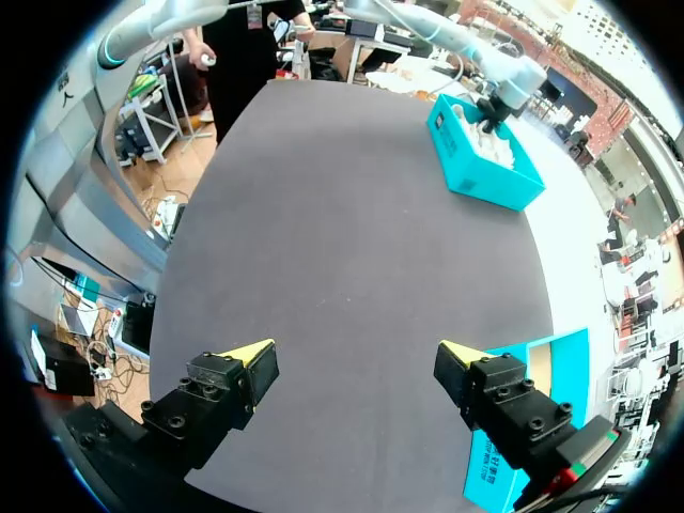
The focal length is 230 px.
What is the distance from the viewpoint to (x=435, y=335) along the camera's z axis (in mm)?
389

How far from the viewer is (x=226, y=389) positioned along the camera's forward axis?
0.197ft

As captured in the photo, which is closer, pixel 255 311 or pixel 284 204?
pixel 255 311

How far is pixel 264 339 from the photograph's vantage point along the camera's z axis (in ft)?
1.095

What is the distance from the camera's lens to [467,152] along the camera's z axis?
1.488 feet

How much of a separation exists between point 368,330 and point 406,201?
0.998ft

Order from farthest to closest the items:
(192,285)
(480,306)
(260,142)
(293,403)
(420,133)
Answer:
(420,133), (260,142), (480,306), (192,285), (293,403)

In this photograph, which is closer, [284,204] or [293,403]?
[293,403]

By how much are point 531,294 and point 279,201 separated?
67.4cm

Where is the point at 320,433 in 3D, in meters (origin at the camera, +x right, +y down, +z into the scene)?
(-0.062, 0.279, 0.287)

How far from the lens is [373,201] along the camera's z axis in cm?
48.2

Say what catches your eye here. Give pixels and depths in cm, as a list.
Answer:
- table (342, 214): 45.4 cm

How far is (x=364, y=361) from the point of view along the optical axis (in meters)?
0.350

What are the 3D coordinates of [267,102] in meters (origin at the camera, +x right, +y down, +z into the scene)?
(-0.317, -0.567, 0.597)

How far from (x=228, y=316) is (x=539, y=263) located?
809 mm

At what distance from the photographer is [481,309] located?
1.402 ft

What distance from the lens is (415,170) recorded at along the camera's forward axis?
553 millimetres

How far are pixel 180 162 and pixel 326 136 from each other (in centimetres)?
168.9
